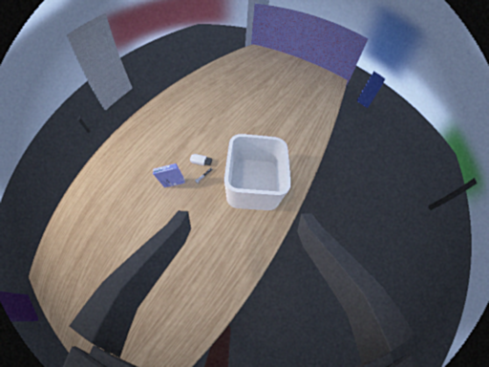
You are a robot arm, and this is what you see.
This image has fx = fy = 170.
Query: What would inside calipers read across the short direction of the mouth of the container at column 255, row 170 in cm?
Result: ~11.3cm.
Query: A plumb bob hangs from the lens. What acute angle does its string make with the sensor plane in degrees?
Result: ~64°.
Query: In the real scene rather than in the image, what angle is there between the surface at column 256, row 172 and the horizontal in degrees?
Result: ~0°.
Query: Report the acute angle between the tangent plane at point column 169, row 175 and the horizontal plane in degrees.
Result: ~89°.
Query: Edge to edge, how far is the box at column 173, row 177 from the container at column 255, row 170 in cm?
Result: ~11.1cm.
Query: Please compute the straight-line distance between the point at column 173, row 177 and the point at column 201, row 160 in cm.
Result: ~9.1cm.
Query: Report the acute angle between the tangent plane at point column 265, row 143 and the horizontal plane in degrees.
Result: ~89°.
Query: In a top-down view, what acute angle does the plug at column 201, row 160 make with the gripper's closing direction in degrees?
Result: ~12°.
